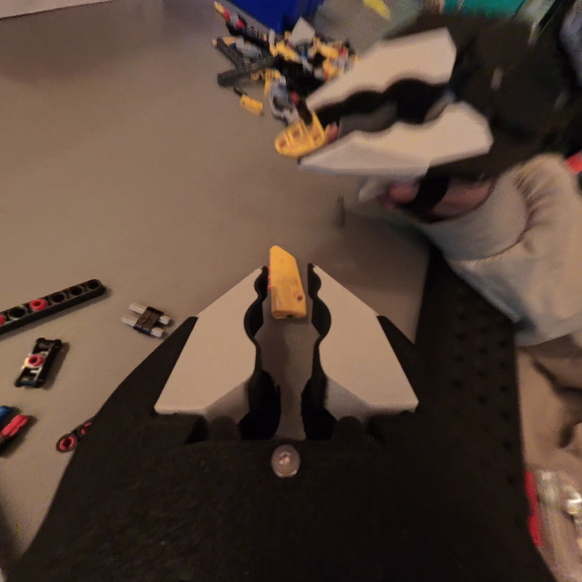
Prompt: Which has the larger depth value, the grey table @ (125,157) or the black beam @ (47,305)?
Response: grey table

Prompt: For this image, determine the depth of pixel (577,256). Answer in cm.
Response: 21.2

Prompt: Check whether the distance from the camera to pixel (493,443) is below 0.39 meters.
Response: Yes.

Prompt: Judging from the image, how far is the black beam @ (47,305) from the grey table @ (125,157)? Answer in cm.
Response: 12.6

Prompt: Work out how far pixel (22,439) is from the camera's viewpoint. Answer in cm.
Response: 10.9

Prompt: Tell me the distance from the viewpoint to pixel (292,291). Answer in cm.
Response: 17.7

